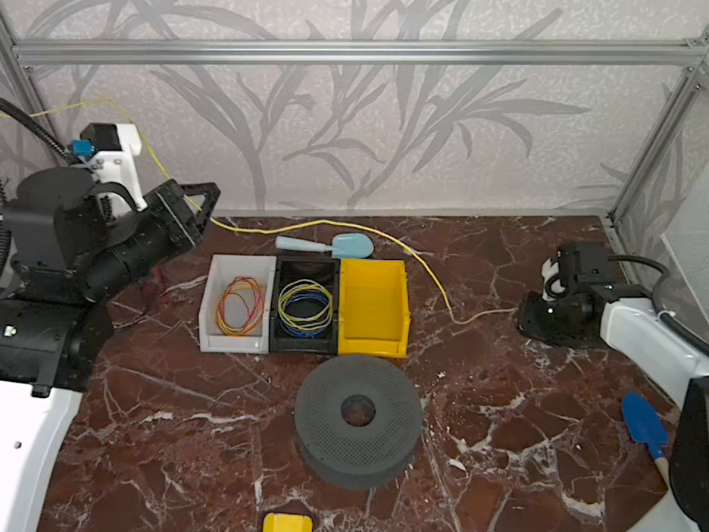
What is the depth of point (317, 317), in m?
1.023
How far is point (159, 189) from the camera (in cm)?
51.9
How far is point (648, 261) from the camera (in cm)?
80.4
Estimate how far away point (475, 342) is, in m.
1.039
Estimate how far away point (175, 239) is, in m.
0.540
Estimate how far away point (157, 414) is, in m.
0.939
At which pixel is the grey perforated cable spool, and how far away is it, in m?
(391, 436), 0.847 m
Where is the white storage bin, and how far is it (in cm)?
(237, 305), 103.9 cm
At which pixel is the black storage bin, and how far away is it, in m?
(318, 268), 1.081 m
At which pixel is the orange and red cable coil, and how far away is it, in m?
(239, 310), 1.013 m
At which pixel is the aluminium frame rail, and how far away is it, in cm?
(676, 54), 96.7 cm
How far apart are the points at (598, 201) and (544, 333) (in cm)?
55.7
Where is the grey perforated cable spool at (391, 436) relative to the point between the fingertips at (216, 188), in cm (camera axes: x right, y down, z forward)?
22.1, 34.7, 22.6
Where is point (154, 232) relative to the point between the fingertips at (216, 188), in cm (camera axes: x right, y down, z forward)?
-4.0, 5.4, -9.2
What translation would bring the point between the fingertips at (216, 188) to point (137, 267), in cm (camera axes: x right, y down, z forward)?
-5.0, 8.8, -10.9
